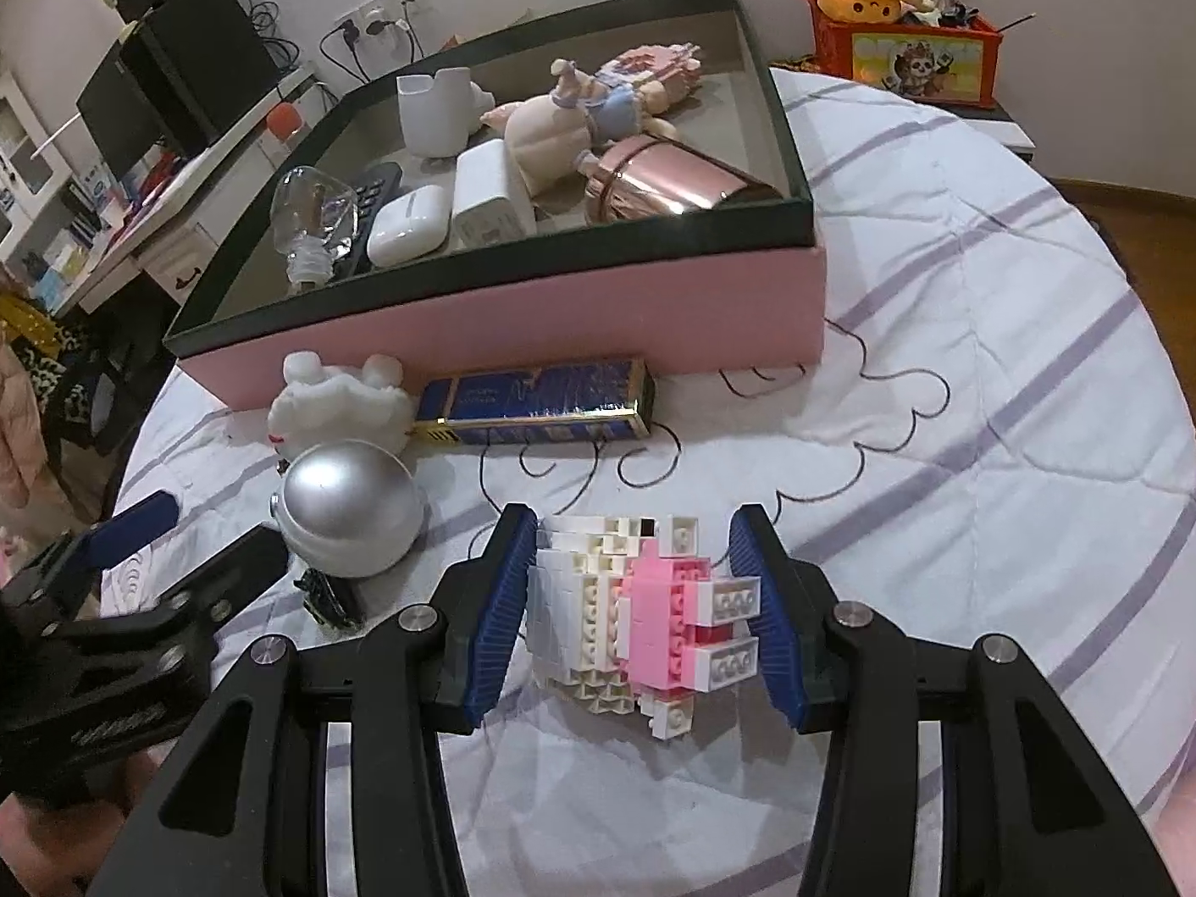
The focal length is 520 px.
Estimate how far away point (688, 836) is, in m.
0.087
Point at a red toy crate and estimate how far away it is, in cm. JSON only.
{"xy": [904, 52], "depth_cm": 65.2}
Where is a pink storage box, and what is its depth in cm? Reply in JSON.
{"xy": [554, 316], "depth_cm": 14.2}
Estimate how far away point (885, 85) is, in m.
0.715
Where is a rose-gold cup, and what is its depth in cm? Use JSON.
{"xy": [674, 189], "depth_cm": 14.0}
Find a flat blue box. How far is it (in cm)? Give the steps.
Pixel: (537, 395)
Endpoints: (531, 370), (538, 442)
Apparent size = sqrt((538 - 531)^2 + (442 - 370)^2) = 72 px
True size: about 2.2 cm
Depth = focal length * true size / apparent size = 520 * 2.2 / 72 = 15.9 cm
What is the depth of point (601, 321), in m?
0.142
